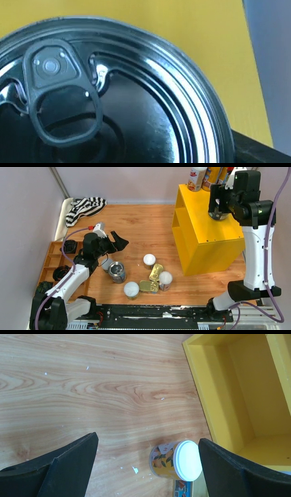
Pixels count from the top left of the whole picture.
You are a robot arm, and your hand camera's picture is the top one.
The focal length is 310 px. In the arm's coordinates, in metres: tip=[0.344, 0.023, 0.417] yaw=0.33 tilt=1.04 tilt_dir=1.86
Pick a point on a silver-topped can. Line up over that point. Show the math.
Silver-topped can: at (80, 144)
Going straight down, the gripper lands at: (89, 110)
Offset right in the image ≈ -0.003 m
Offset up in the image ≈ -0.012 m
Image right, in the arm's axes = (cos(yaw), sin(yaw)) = (cos(0.33), sin(0.33)) = (0.946, 0.324)
Image up, in the arm's axes = (-sin(yaw), cos(yaw)) = (-0.324, 0.946)
Move = offset right · image right + offset up · image up = -0.003 · (0.946, 0.324) + (-0.012) · (-0.324, 0.946) = (0.001, -0.012) m
Goal = tip + move = (0.344, 0.023) + (0.001, -0.012) = (0.345, 0.011) m
Distance to move = √(0.001² + (-0.012)²) = 0.012 m
Lined up already (within 0.02 m)? 0.012 < 0.02, so yes
